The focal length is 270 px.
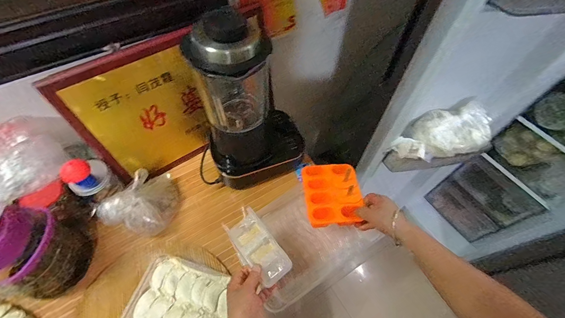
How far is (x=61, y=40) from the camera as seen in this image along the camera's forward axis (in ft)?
1.698

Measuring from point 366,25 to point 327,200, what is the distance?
2.173ft

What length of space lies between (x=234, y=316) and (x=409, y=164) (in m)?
0.568

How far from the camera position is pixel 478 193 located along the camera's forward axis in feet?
3.641

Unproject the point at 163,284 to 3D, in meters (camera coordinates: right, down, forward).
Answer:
(-0.267, 0.281, 0.599)

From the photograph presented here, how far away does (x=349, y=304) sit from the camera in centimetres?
124.9

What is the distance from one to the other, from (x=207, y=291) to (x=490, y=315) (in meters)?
0.519

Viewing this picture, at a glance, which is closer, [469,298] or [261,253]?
[469,298]

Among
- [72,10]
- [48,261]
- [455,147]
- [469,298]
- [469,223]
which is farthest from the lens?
[469,223]

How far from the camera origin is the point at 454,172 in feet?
3.723

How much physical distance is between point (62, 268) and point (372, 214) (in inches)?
26.07

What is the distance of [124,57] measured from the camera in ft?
1.827

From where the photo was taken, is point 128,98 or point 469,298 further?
point 128,98

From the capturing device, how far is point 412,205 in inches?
55.36

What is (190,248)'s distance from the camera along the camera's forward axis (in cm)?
65.7

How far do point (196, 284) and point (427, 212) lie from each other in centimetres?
120.5

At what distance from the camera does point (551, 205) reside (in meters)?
0.905

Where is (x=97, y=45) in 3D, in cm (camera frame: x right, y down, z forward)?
(-37.2, -22.7, 53.7)

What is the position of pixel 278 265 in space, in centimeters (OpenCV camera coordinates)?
(-0.7, 19.8, 49.5)

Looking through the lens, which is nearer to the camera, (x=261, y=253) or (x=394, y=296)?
(x=261, y=253)

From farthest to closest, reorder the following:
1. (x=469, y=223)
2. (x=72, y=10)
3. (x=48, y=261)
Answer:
(x=469, y=223), (x=48, y=261), (x=72, y=10)

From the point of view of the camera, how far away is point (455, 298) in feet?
1.382

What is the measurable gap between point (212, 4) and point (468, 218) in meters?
1.328
